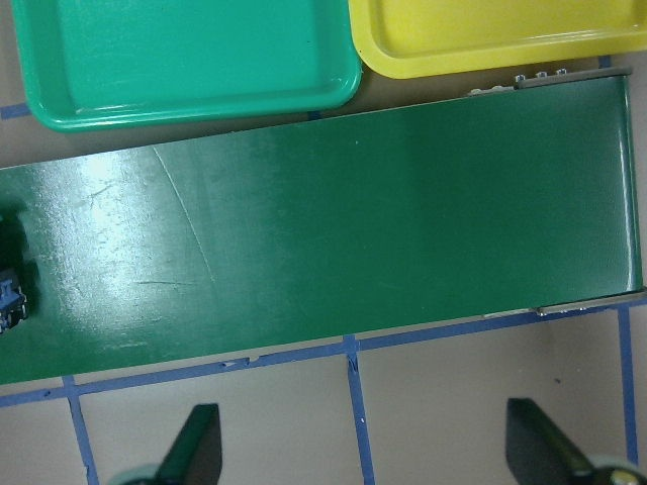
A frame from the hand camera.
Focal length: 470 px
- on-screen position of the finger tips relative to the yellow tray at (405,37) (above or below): below
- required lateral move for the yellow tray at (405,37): right
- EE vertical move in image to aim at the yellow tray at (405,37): up
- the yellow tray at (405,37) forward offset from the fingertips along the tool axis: 235mm
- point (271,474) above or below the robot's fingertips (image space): below
